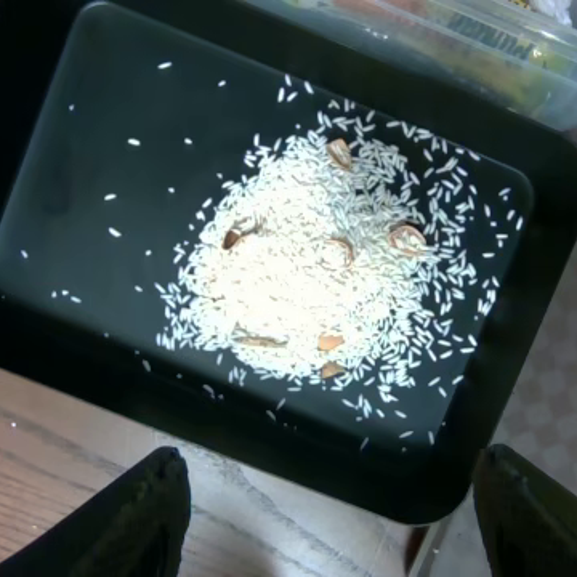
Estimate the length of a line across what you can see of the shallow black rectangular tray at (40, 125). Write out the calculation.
Actual size ≈ 18.9 cm
Edges: (164, 429), (317, 38)
Apparent size = √((317 - 164)² + (429 - 38)²) = 420 px
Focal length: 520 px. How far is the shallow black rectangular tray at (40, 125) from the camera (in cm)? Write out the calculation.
Distance from the camera = focal length · actual size / apparent size = 520 · 18.9 / 420 = 23.4 cm
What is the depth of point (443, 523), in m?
0.272
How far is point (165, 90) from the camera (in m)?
0.258
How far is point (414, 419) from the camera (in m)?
0.269
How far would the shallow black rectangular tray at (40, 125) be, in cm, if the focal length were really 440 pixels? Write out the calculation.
Distance from the camera = focal length · actual size / apparent size = 440 · 18.9 / 420 = 19.8 cm
